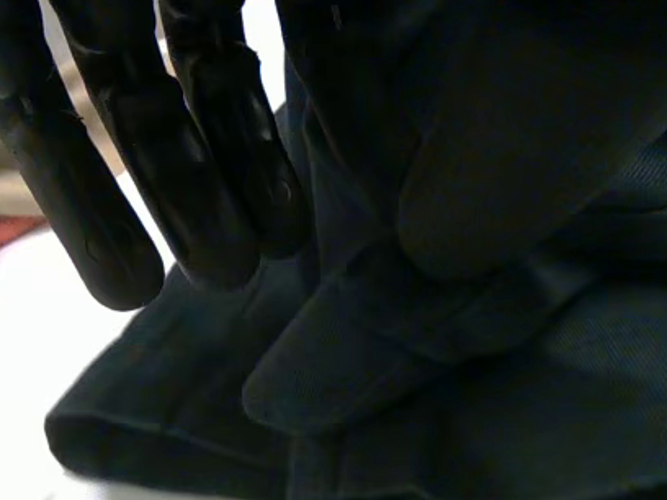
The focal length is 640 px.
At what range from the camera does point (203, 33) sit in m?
0.138

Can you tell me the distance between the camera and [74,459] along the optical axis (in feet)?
0.643

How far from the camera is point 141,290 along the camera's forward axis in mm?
124

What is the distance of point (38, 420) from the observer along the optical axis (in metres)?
0.216

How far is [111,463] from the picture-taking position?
19.4 centimetres

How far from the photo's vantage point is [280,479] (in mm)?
180

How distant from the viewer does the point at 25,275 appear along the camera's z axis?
0.292m

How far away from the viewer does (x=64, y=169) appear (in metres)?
0.119
